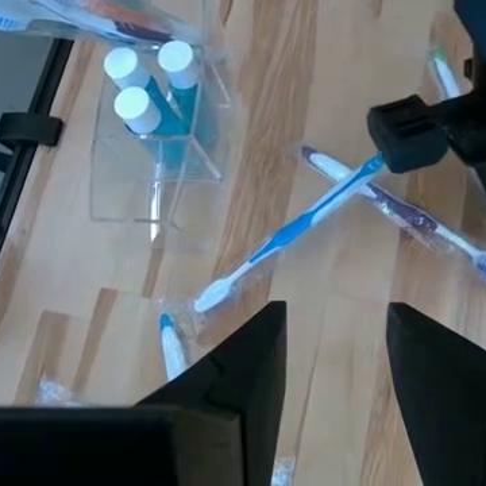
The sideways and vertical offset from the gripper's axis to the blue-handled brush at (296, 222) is 1.0 centimeters to the left and 4.1 centimeters down.
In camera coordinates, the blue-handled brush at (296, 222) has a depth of 32.0 centimeters.
